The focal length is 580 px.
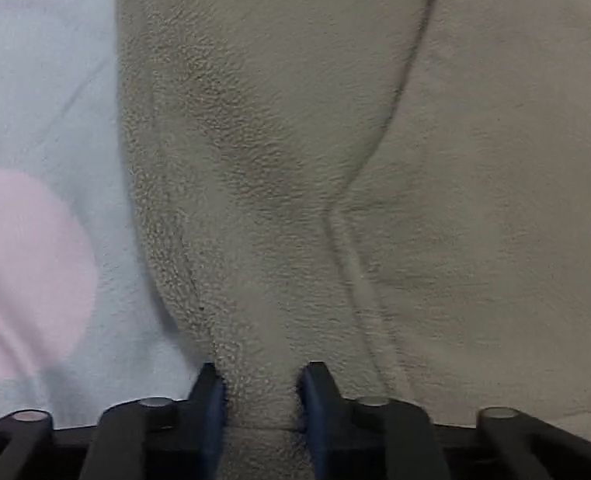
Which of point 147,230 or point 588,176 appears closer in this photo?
point 147,230

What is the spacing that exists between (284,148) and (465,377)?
9.1 cm

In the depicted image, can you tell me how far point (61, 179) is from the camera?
17.7 centimetres

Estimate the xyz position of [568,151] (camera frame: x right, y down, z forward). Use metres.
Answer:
(0.112, -0.036, 0.217)

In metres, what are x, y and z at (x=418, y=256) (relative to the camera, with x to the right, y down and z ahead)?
(0.038, 0.005, 0.178)

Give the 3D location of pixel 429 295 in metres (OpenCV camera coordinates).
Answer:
(0.042, 0.017, 0.178)

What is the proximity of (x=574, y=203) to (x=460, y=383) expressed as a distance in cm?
9.3

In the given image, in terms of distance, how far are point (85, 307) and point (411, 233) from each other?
4.08 inches

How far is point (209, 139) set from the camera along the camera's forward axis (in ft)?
0.547

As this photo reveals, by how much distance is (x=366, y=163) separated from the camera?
0.588 ft

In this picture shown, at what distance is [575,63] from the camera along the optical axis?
22.9 centimetres

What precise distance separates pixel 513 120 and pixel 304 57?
0.087m

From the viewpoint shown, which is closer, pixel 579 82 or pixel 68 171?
pixel 68 171

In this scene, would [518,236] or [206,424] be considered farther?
[518,236]

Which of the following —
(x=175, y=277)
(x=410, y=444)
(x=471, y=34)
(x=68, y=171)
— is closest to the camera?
(x=410, y=444)

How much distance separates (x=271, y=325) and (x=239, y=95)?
0.069 m

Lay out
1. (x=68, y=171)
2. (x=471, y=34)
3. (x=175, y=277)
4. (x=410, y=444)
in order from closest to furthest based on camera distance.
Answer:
(x=410, y=444) < (x=175, y=277) < (x=68, y=171) < (x=471, y=34)

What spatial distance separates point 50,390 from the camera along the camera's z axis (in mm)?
163

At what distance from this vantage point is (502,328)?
18.6 centimetres

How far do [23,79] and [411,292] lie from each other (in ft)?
0.486

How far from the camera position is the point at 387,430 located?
94mm

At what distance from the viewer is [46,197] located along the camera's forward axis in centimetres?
17.5

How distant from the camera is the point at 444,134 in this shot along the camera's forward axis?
192mm
